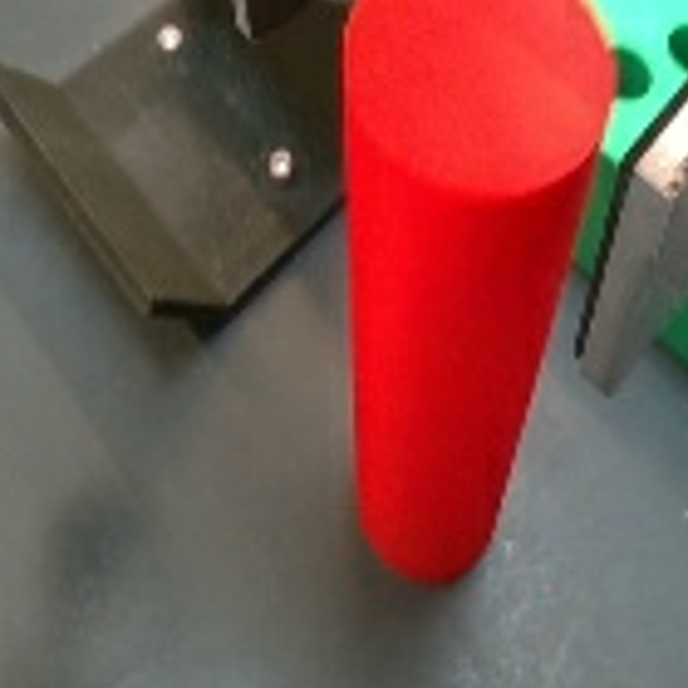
**How far off is pixel (621, 66) from whoever took this picture?**
About 28.2 cm.

**Which lies at a shorter distance from the camera: pixel (346, 626) or pixel (430, 326)?**
Pixel (430, 326) sits closer.

**I'd like the distance from the camera to pixel (484, 66).**
Roughly 13.5 cm.

**Q: distance between pixel (518, 258) and pixel (484, 66)?**
It's about 2.7 cm.

